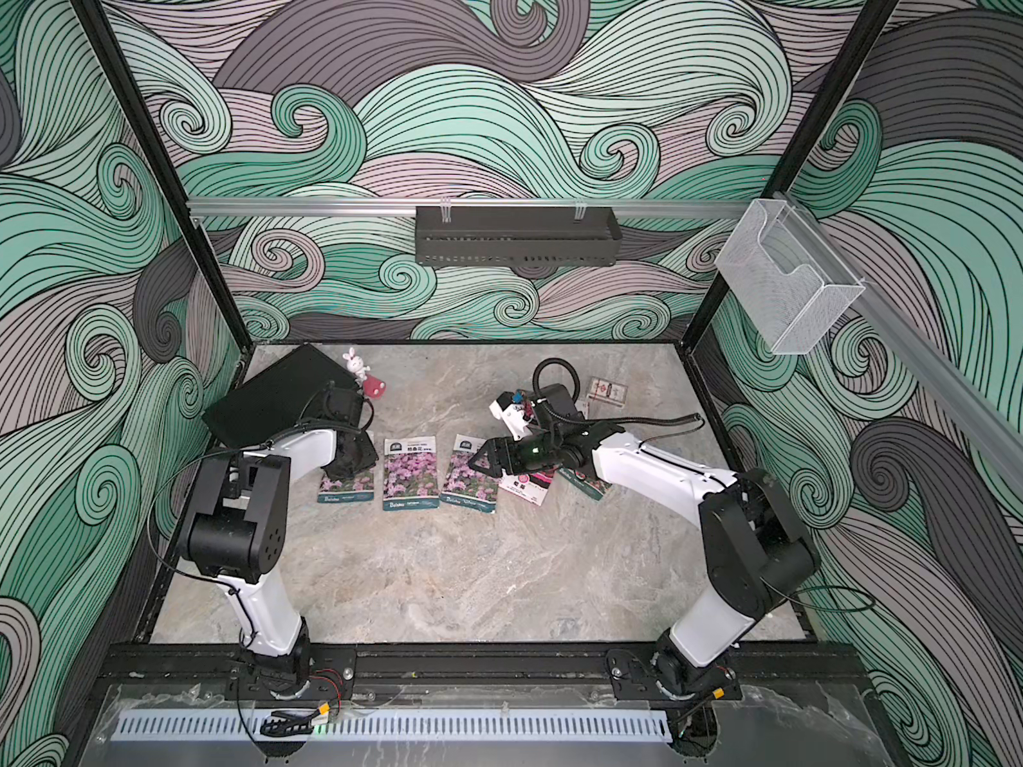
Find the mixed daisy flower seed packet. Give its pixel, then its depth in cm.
(592, 488), 95.8 cm
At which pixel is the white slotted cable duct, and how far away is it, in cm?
(178, 726), 71.1 cm
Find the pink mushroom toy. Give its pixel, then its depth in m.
(375, 388), 1.117 m
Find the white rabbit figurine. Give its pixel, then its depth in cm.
(355, 364), 108.8 cm
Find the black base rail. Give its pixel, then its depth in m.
(125, 673), 0.755 m
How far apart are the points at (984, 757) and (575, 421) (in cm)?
65.0
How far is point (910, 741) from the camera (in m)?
0.685
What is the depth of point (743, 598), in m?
0.474
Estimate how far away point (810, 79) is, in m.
0.806
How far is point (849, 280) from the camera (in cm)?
74.1
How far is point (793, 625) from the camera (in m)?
0.798
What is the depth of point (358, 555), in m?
0.877
